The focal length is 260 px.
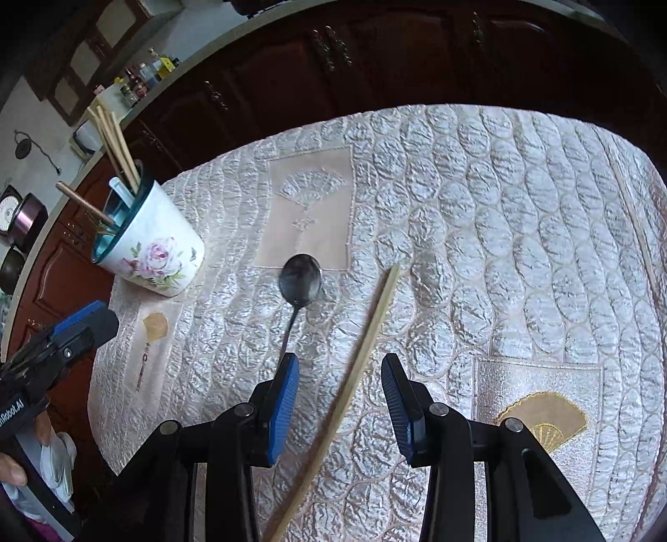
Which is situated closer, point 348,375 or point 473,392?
point 473,392

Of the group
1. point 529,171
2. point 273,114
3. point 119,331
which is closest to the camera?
point 529,171

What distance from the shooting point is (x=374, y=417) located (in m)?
0.145

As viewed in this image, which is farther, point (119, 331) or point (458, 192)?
point (119, 331)

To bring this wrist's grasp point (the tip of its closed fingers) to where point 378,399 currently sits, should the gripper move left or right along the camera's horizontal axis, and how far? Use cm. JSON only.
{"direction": "right", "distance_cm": 2.5}

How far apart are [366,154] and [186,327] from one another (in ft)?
0.826

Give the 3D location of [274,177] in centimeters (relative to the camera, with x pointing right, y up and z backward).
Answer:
(-6.8, 13.3, -25.9)

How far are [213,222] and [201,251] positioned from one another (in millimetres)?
44

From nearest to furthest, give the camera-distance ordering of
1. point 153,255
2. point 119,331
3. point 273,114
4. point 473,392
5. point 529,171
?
point 473,392, point 529,171, point 153,255, point 119,331, point 273,114

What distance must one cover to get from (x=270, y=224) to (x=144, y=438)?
278 mm

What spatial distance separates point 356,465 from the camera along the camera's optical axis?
0.134 meters

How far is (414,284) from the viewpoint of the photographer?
0.179 m

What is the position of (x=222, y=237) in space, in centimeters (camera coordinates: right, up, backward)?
(-13.5, 7.0, -28.1)

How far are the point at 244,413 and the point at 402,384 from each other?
0.058 m

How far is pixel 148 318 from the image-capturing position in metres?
0.272

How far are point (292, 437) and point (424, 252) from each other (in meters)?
0.164

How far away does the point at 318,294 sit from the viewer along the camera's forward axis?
20.2 centimetres

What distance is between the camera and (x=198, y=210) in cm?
30.8

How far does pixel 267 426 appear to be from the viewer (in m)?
0.071

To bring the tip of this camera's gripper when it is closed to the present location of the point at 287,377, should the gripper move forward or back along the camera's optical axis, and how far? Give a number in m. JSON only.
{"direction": "back", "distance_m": 0.030}

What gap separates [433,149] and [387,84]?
61.9 centimetres

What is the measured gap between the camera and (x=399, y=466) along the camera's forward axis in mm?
125

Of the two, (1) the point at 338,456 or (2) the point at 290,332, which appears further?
(2) the point at 290,332

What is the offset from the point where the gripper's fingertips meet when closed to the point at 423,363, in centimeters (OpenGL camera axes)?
(5.4, -0.5, -2.2)

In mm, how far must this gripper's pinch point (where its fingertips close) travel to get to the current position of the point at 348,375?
39

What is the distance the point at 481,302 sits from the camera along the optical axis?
154mm

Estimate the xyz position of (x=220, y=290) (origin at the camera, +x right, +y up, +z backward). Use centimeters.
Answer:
(-11.6, 0.7, -24.2)
